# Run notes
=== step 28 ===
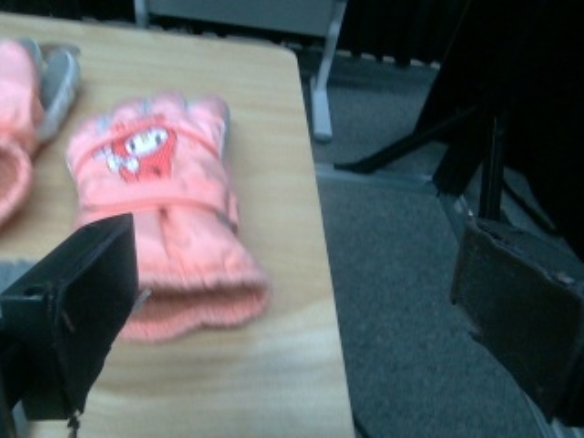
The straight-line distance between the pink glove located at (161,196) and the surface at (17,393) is 130 millimetres.
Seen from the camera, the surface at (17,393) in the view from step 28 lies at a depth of 57 millimetres.
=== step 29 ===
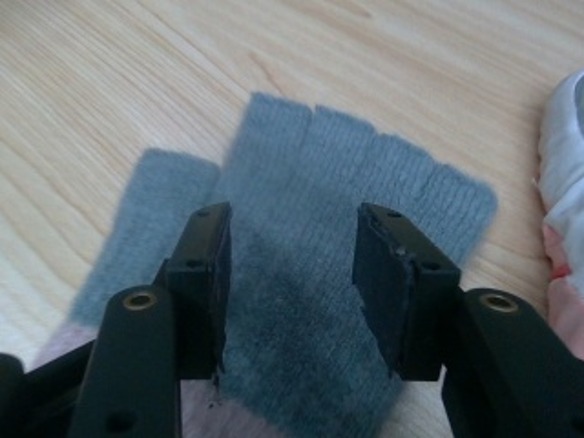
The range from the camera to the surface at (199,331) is 68 millimetres.
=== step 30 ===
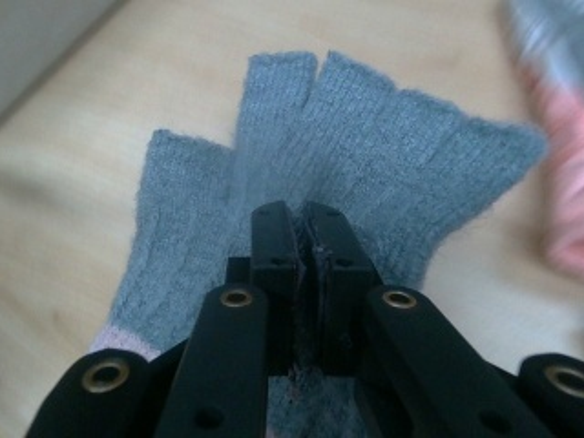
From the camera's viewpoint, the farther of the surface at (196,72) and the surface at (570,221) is the surface at (196,72).
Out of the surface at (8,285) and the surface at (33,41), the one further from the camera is the surface at (33,41).
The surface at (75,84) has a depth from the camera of 240 millimetres.
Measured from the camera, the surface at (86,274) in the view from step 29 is 120 millimetres away.
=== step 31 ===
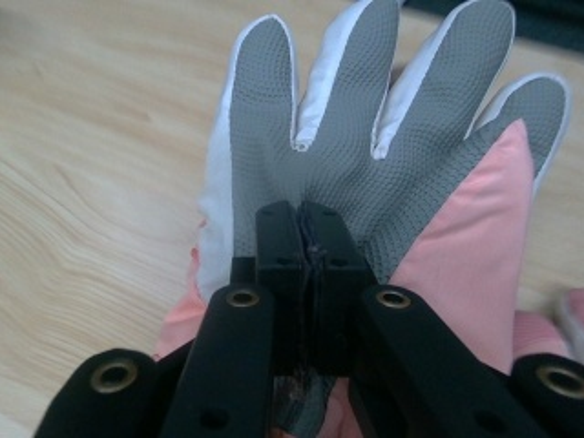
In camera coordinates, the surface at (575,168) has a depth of 244 millimetres.
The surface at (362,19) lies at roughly 151 millimetres from the camera.
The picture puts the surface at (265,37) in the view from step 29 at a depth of 178 millimetres.
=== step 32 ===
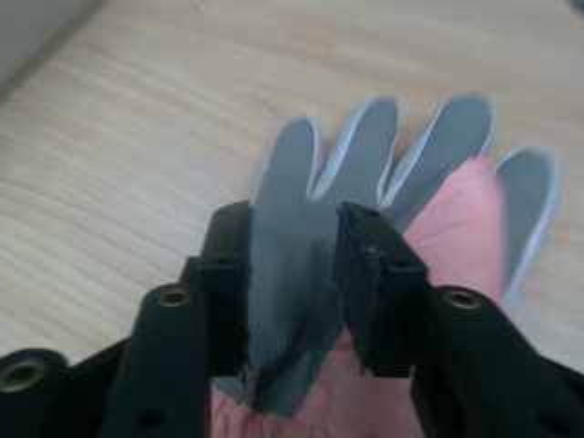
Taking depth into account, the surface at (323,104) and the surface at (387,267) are 155 millimetres apart.
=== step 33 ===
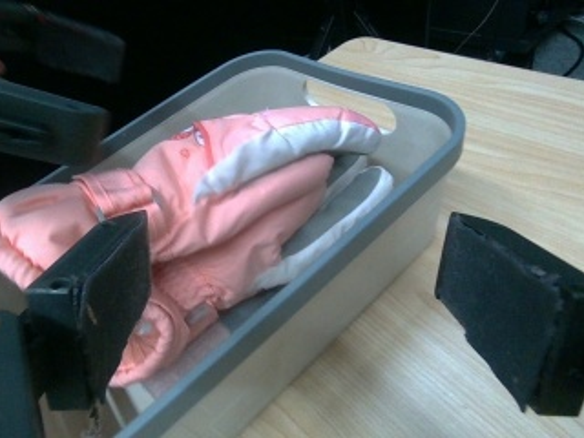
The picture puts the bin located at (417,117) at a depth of 242 millimetres.
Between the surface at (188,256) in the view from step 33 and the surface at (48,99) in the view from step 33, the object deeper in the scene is the surface at (188,256) in the view from step 33.
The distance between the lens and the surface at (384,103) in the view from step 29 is 165 millimetres.
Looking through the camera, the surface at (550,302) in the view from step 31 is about 198 millimetres away.
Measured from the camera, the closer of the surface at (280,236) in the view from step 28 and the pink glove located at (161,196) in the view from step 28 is the pink glove located at (161,196) in the view from step 28.
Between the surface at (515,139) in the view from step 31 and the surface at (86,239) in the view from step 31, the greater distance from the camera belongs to the surface at (86,239) in the view from step 31.
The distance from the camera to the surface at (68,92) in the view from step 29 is 154 millimetres.
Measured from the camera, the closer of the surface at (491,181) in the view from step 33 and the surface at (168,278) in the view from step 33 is the surface at (168,278) in the view from step 33.
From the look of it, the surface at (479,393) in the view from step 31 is 54 millimetres from the camera.
